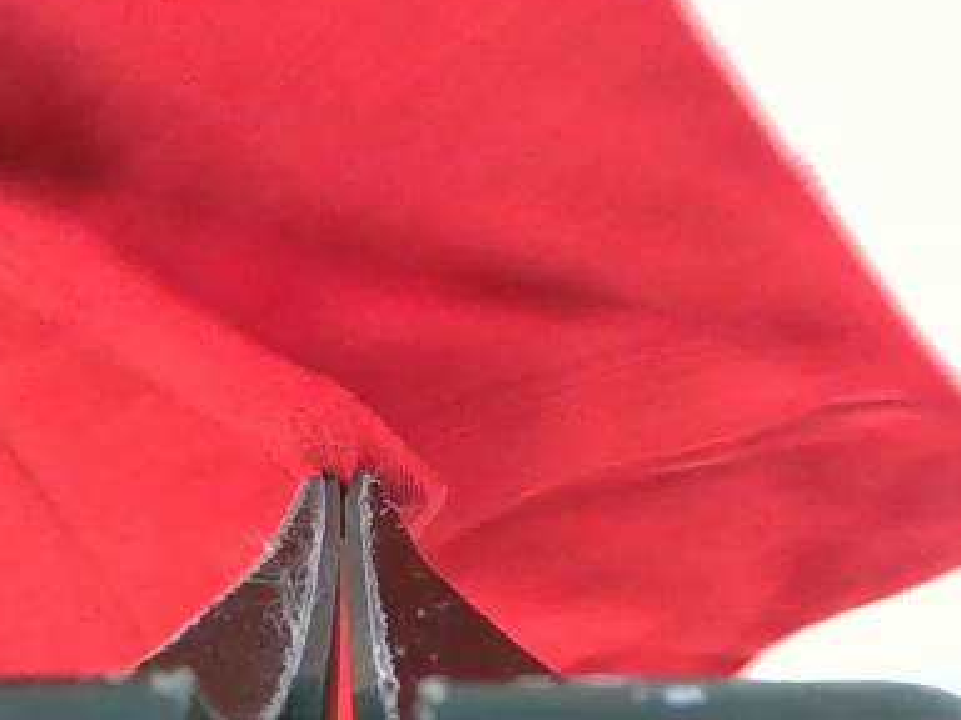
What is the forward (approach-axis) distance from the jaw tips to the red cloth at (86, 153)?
71 millimeters.
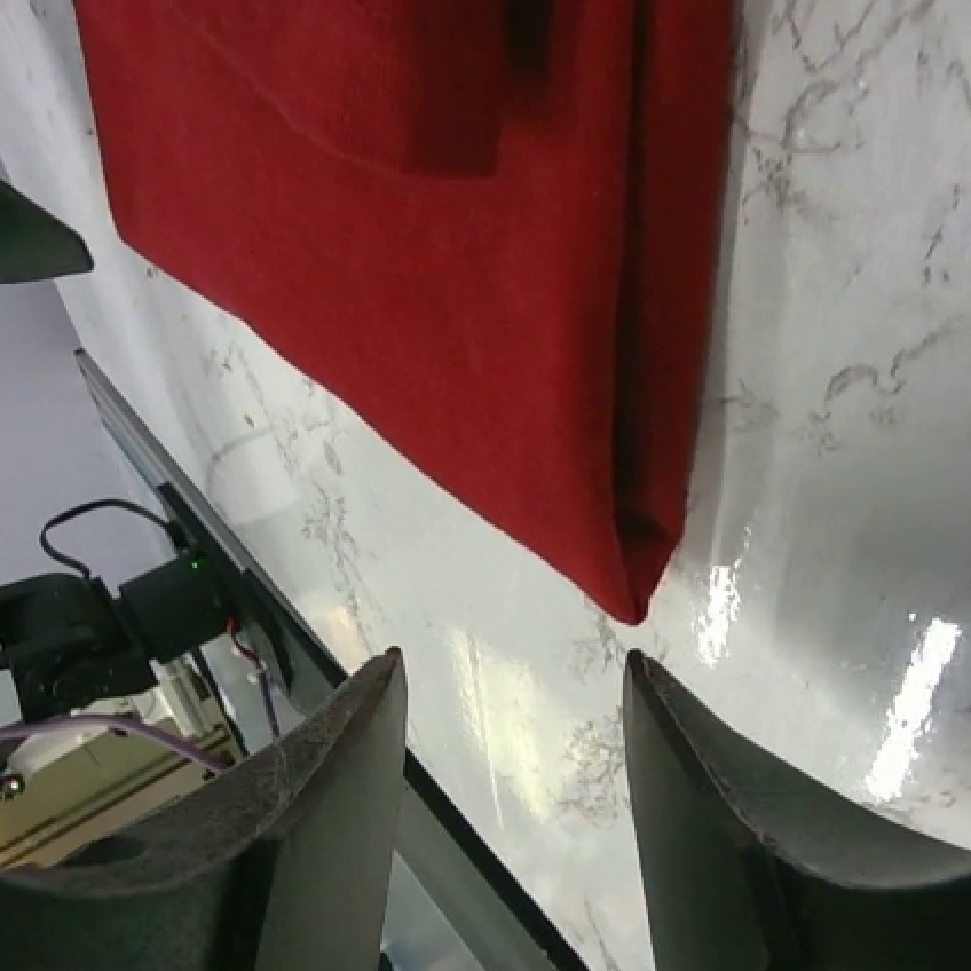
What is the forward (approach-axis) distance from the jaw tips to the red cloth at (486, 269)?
45 millimeters.
